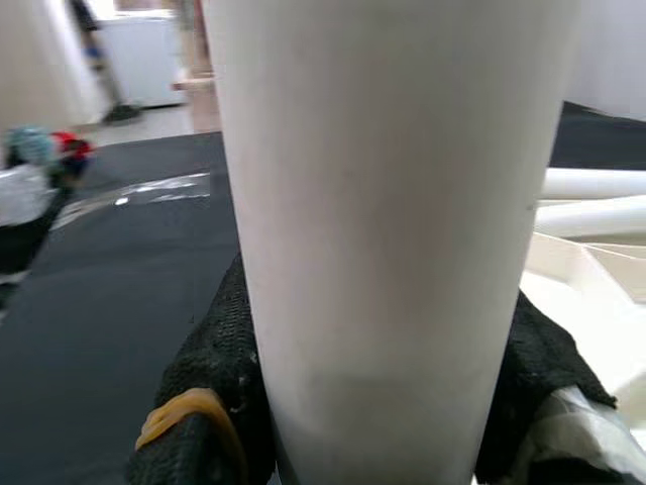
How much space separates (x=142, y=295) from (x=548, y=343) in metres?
0.296

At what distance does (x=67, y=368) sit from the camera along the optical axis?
249 millimetres

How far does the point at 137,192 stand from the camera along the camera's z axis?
460mm

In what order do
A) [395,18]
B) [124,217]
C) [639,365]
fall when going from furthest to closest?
[124,217]
[639,365]
[395,18]

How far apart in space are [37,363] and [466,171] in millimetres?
295

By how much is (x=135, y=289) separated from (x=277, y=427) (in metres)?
0.285

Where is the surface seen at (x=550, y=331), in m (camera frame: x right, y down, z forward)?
(0.036, 0.015, 0.065)

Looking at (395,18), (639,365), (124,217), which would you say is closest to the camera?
(395,18)

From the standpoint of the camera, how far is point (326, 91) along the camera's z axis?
5.0 centimetres

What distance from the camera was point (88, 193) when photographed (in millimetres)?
466

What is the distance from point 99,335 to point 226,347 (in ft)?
0.836

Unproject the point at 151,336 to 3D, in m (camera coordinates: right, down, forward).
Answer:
(-0.112, 0.065, 0.268)

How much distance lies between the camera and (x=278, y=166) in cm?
5.5

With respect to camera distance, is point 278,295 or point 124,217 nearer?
point 278,295

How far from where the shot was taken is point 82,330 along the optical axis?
27.7cm

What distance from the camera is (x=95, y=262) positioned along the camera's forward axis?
1.132 feet

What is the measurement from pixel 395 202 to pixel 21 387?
0.279 metres

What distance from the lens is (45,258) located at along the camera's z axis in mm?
357

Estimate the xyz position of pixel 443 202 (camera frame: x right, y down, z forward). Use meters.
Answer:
(0.016, -0.005, 0.053)

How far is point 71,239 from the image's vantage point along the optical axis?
1.248ft

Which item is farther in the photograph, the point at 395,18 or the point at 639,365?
the point at 639,365

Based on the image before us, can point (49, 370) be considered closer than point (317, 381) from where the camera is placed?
No

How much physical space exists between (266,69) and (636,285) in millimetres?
252
